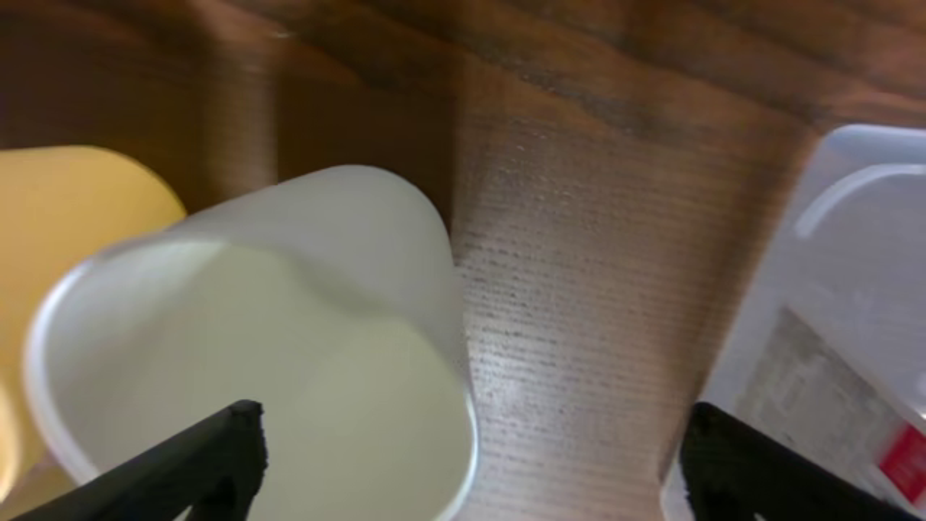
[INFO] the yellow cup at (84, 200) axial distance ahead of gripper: 1.6 in.
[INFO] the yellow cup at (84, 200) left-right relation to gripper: Left.
